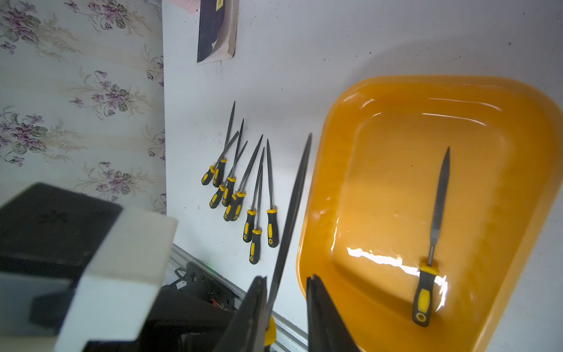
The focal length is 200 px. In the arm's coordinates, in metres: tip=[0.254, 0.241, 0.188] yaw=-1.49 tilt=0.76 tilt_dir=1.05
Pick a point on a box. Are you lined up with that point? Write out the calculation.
Box: pixel (387, 194)
Where the gripper would land if lowered straight down: (377, 212)
Offset right in the image: about 0.011 m
Offset up in the image: about 0.022 m
Image right, in the arm's axes = (cos(yaw), sin(yaw)) = (cos(-1.49), sin(-1.49)) = (0.081, -0.997)
Image up, in the arm's axes = (-sin(yaw), cos(yaw)) = (0.997, 0.081)
Move = offset right * image right + offset up * image up = 0.011 * (0.081, -0.997) + 0.022 * (0.997, 0.081) = (0.023, -0.009) m
Target = tip + move = (0.254, 0.241) + (0.023, -0.009) = (0.277, 0.232) m
Length of the move = sqrt(0.023^2 + (-0.009)^2) = 0.025 m
Lined up (within 0.02 m)? 0.025 >= 0.02, so no
